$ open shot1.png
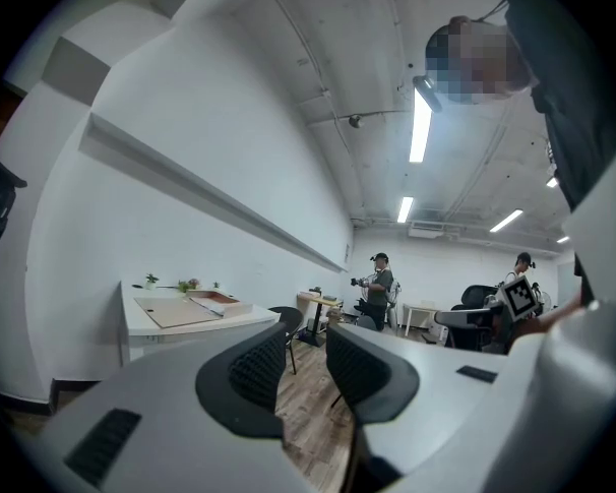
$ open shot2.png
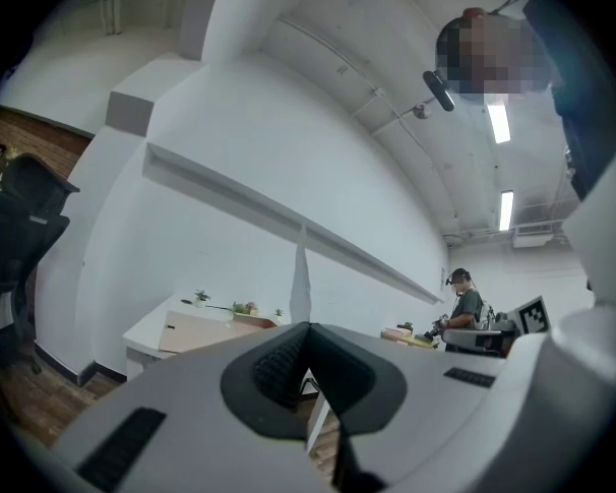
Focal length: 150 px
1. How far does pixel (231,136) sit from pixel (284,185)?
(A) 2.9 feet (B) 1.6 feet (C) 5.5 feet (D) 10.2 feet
(B)
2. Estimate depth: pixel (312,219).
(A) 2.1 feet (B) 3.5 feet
(B)
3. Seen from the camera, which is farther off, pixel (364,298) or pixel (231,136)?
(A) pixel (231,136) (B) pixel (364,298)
(B)
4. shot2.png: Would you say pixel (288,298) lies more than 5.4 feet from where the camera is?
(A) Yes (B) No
(B)
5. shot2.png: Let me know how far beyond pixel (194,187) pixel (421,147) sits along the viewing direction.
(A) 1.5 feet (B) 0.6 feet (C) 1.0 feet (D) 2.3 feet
(D)
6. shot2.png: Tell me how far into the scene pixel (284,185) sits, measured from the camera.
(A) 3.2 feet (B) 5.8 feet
(A)
